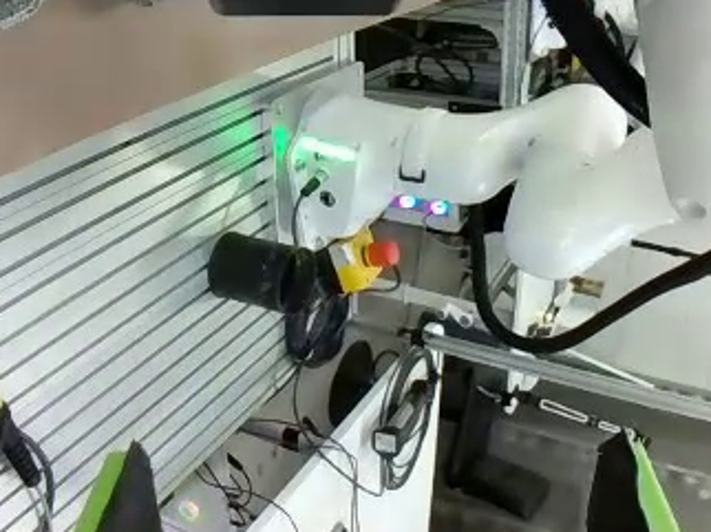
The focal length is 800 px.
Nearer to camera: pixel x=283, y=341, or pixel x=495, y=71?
pixel x=283, y=341

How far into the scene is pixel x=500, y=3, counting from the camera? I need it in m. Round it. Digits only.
1.92

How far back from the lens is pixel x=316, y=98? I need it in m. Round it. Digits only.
1.01

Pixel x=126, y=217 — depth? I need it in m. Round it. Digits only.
0.77

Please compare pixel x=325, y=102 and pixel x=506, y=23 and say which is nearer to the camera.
pixel x=325, y=102

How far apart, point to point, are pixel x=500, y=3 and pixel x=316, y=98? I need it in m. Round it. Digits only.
1.09

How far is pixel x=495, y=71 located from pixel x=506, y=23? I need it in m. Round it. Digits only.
0.47

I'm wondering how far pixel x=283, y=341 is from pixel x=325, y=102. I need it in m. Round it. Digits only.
0.34

